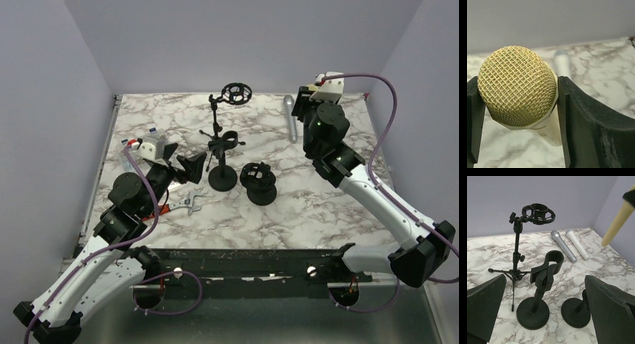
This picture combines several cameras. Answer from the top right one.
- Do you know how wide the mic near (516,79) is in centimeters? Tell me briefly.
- About 4.5 cm, judging by the image.
